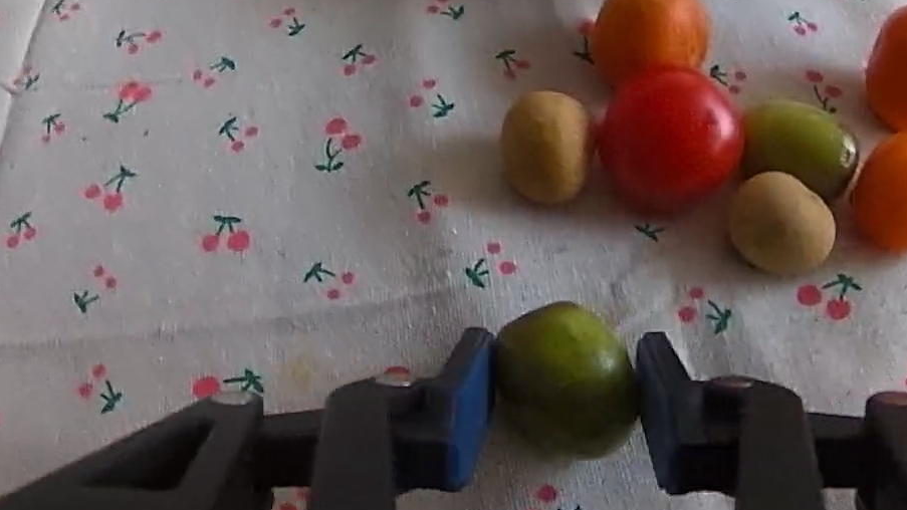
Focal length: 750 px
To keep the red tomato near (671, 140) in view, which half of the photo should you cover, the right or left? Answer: Left
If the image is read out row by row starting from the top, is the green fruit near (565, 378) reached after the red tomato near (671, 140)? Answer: Yes
